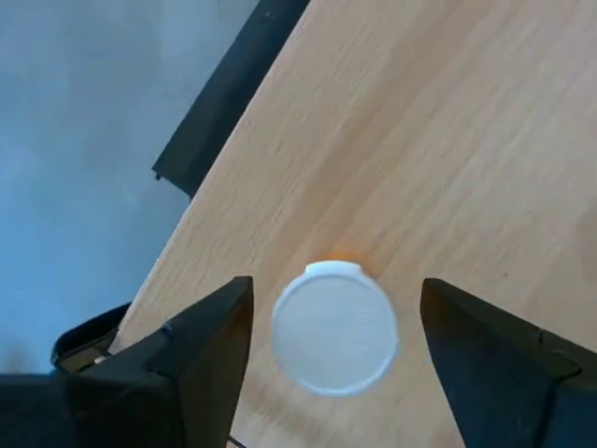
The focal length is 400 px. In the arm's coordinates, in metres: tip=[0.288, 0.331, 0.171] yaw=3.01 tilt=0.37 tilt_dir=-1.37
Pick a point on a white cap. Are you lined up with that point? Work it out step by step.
White cap: at (335, 326)
Spot straight below the gripper: (346, 297)
Gap right in the image ≈ -0.001 m
Gap up in the image ≈ -0.001 m
Image right, in the arm's axes = (cos(yaw), sin(yaw)) = (cos(3.01), sin(3.01)) = (-0.991, 0.131)
Image up, in the arm's axes = (-sin(yaw), cos(yaw)) = (-0.131, -0.991)
Move = gap right · image right + gap up · image up = -0.001 · (-0.991, 0.131) + (-0.001) · (-0.131, -0.991) = (0.001, 0.001) m
Goal = tip + move = (0.288, 0.331) + (0.001, 0.001) = (0.289, 0.332) m
Distance to move = √(0.001² + 0.001²) = 0.001 m
Lined up (within 0.02 m)? 0.001 < 0.02, so yes
